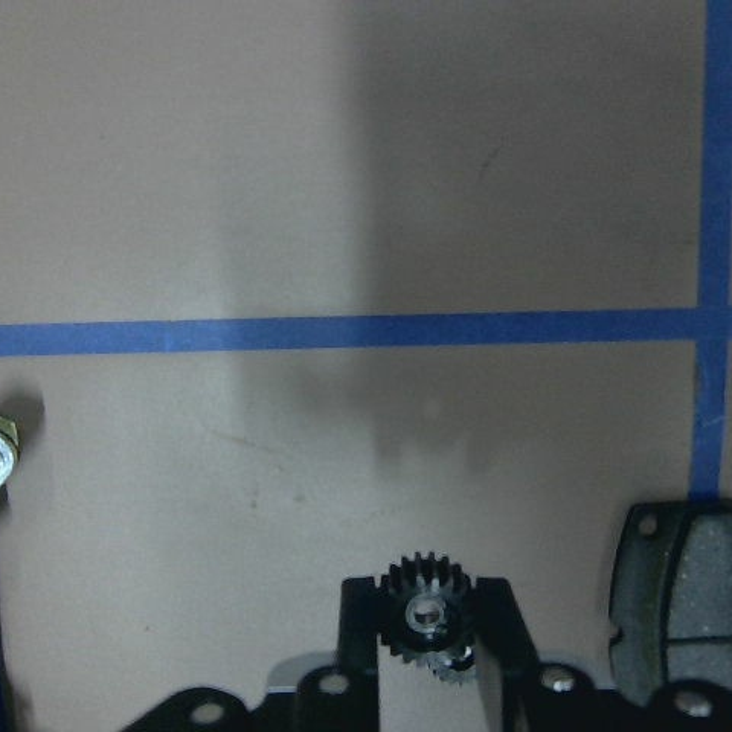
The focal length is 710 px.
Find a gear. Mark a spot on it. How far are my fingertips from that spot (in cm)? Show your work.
Where the fingertips would meet: pixel (424, 622), depth ≈ 16.0 cm
Gear: pixel (429, 629), depth ≈ 13.9 cm
Ahead = object depth - fingertip depth = 13.9 - 16.0 = -2.1 cm
Right of the fingertips ≈ -0.1 cm
Down from the fingertips ≈ -0.6 cm
Distance = √(ahead² + right² + down²) = √((-2.1)² + (-0.1)² + (-0.6)²) = 2.2 cm
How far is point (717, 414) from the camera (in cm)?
22.8
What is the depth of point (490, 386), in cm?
22.5
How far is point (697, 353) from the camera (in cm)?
22.4
